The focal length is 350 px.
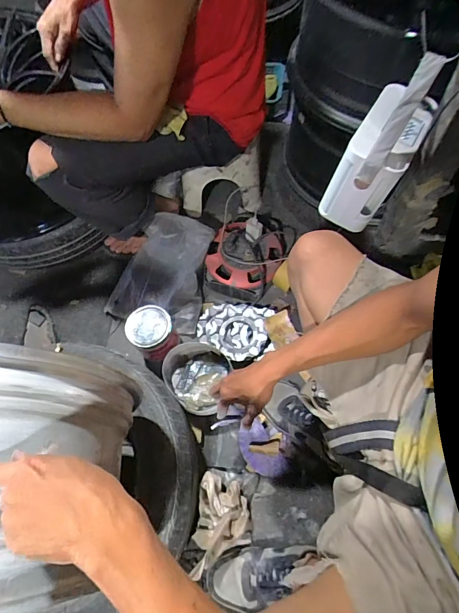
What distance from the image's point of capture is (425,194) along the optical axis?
1.996 ft

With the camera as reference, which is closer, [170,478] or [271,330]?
[170,478]

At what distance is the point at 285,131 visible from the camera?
3.978 feet

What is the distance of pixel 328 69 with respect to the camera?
0.79 m

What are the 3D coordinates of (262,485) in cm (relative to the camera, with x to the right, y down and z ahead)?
(6.9, 37.7, 74.4)

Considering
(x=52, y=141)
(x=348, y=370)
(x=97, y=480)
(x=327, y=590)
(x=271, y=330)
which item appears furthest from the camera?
(x=271, y=330)

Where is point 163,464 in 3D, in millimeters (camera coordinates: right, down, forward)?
(-121, 288, 640)

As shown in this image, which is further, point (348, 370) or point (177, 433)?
point (177, 433)

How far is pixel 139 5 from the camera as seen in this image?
0.50 meters

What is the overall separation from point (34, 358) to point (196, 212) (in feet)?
2.52

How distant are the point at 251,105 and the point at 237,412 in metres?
0.63

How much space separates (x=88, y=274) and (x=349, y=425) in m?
0.82

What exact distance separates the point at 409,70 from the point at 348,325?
1.923ft

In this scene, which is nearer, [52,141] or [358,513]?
[358,513]

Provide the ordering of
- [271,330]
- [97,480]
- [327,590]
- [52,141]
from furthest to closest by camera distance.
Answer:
[271,330]
[52,141]
[327,590]
[97,480]

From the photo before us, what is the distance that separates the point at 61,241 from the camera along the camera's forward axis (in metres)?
0.93

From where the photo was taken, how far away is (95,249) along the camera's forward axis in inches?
40.68

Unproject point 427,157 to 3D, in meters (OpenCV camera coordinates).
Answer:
(0.308, -0.231, 0.549)

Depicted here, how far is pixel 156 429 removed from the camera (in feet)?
2.17

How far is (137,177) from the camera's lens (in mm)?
754

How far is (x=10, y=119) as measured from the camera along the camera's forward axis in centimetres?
61.2

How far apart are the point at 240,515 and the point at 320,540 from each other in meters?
0.24

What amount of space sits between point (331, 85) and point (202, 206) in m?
0.45
